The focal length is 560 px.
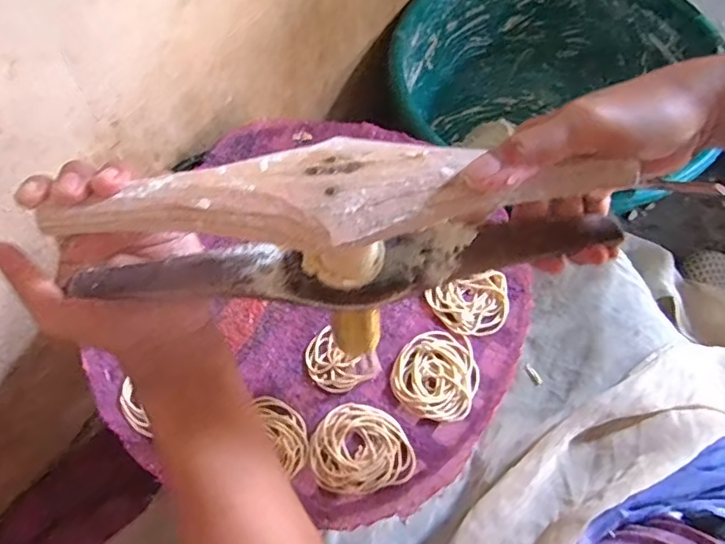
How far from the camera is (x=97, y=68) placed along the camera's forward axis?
421 mm

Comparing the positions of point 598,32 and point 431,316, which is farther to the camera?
point 598,32

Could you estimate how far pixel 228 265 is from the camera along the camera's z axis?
0.338 meters

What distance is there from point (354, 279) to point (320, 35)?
0.431 meters

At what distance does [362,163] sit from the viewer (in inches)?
11.05

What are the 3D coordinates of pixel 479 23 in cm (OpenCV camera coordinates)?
(18.8, -40.1, 90.6)

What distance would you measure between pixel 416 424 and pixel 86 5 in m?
0.385

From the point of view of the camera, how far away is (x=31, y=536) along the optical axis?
24.81 inches

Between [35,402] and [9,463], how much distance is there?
0.064 m

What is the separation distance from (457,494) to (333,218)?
35.7cm

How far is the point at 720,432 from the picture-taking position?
0.494 m

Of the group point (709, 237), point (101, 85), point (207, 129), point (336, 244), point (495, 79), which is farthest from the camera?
point (495, 79)

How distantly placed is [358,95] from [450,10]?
23.2cm

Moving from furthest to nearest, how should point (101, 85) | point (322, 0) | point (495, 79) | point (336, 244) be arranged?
point (495, 79) > point (322, 0) > point (101, 85) > point (336, 244)

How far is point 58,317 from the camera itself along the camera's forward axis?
324 mm

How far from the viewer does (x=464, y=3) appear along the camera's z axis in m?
0.872

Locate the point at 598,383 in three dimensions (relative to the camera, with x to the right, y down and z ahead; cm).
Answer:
(22.6, 10.6, 53.7)

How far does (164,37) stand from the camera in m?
0.466

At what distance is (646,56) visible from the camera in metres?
0.863

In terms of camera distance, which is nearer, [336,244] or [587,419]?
[336,244]

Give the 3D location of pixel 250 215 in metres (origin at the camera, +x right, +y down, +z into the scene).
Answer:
(-0.055, -0.027, 0.274)

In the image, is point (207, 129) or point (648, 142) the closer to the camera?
point (648, 142)

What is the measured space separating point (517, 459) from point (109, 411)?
34.1 cm
